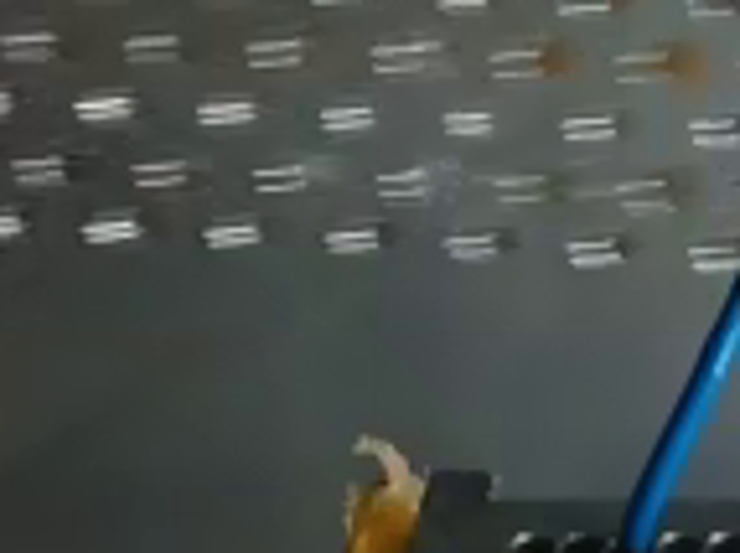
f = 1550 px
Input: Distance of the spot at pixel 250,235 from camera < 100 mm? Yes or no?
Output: no
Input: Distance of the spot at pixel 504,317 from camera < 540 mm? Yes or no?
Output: yes
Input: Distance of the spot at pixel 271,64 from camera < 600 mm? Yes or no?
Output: yes
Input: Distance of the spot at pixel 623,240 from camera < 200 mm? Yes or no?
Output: no
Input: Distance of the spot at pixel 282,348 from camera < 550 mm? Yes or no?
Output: yes
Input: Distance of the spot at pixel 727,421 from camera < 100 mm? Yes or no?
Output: no
